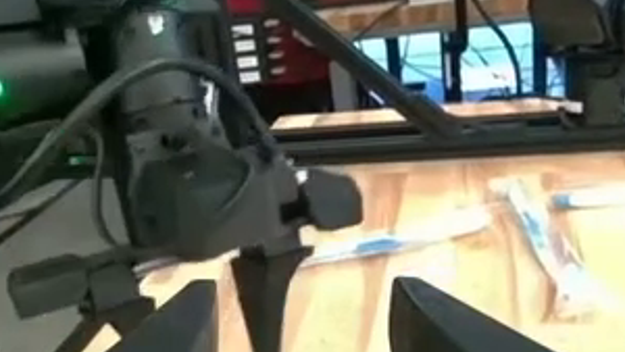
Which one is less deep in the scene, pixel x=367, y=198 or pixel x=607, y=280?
Pixel x=607, y=280.
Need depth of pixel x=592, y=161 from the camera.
About 62.3 cm.
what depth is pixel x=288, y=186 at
About 30.5 cm.
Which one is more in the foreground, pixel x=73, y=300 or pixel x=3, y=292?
Pixel x=73, y=300.
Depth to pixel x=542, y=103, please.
About 76.5 cm.
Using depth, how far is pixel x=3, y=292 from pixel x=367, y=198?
About 209.2 cm.
